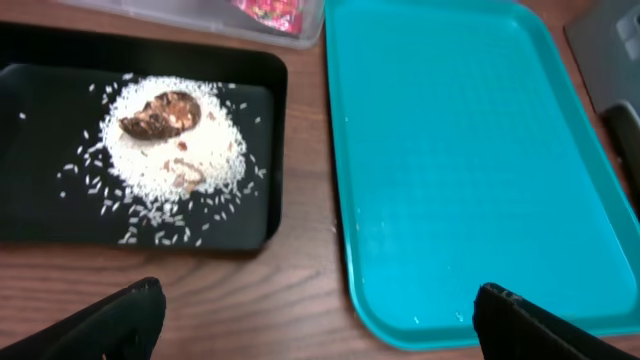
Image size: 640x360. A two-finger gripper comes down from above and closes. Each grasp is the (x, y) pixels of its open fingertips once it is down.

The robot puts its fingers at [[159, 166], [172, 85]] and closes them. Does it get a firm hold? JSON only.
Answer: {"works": true}

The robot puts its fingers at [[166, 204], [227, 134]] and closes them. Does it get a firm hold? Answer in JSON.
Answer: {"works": false, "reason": "slips"}

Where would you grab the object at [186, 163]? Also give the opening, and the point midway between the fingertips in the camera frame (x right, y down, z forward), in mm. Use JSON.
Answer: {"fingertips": [[115, 124], [212, 123]], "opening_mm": 82, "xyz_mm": [-138, -50, 287]}

